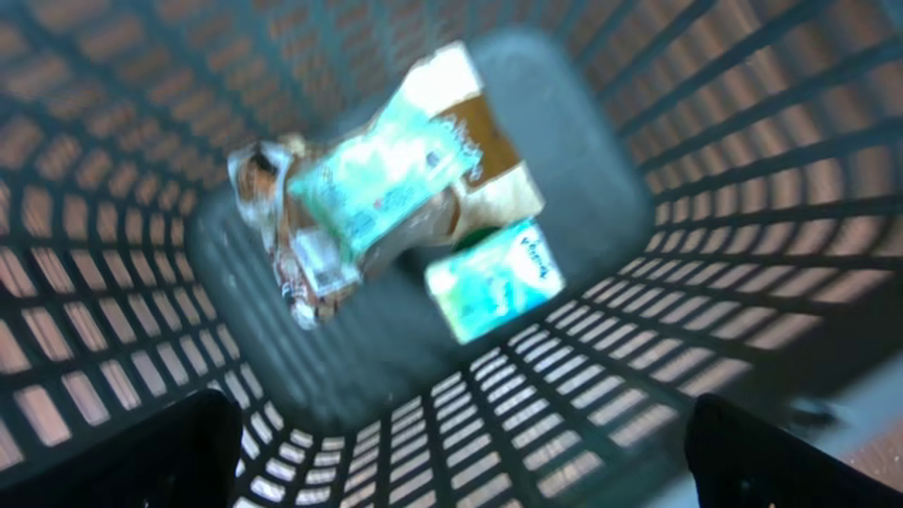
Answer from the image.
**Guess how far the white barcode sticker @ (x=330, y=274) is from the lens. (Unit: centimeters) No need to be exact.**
The camera is 35 centimeters from the white barcode sticker @ (x=330, y=274).

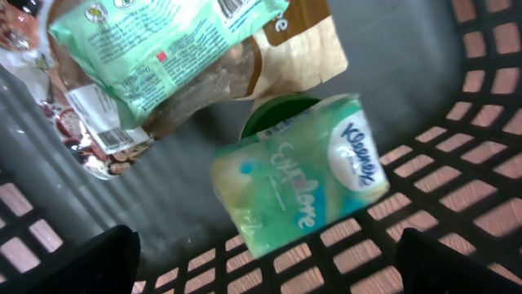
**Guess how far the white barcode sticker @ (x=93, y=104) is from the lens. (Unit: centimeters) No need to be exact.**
The camera is 18 centimeters from the white barcode sticker @ (x=93, y=104).

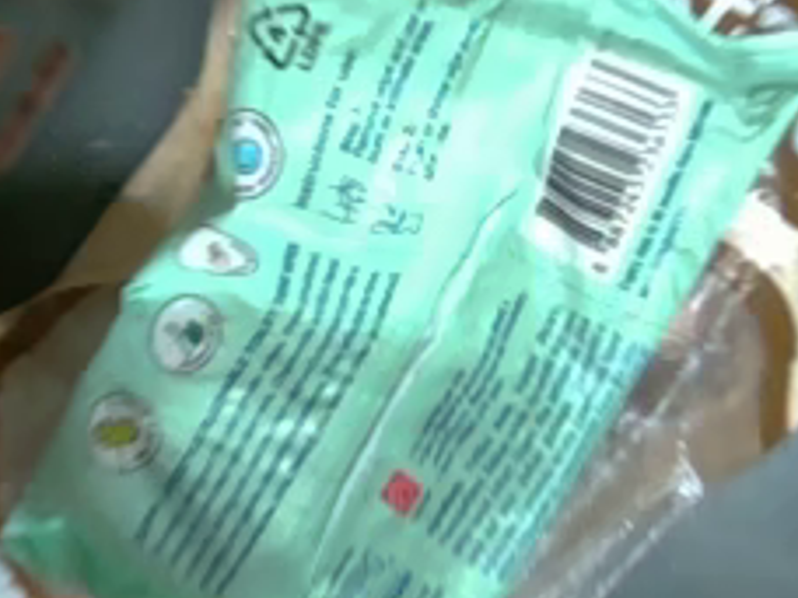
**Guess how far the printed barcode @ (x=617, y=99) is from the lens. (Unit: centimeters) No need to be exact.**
The camera is 16 centimeters from the printed barcode @ (x=617, y=99).

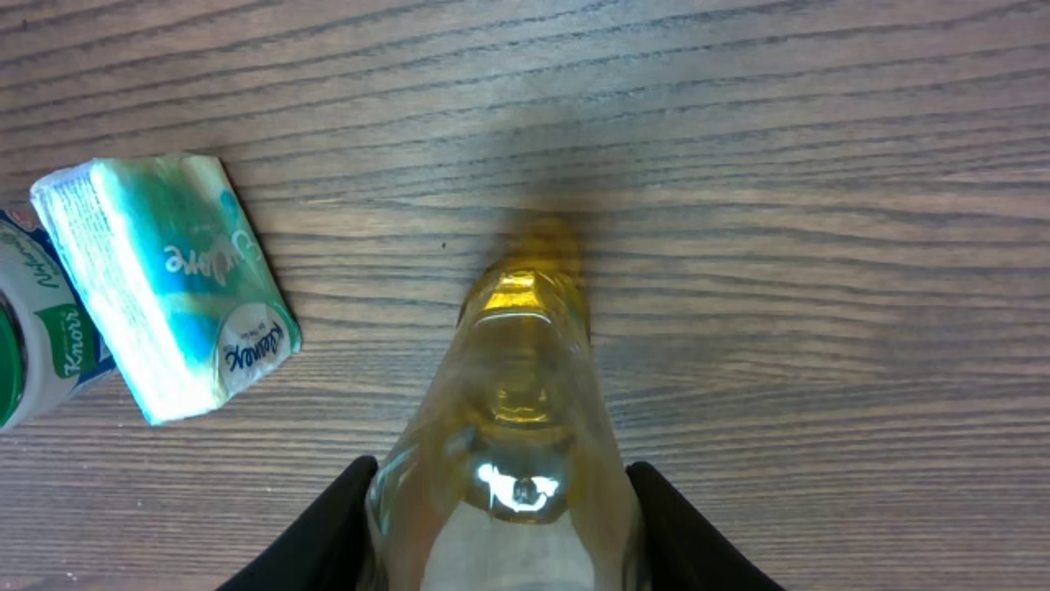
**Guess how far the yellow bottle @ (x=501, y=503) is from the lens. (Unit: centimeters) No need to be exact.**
The camera is 7 centimeters from the yellow bottle @ (x=501, y=503).

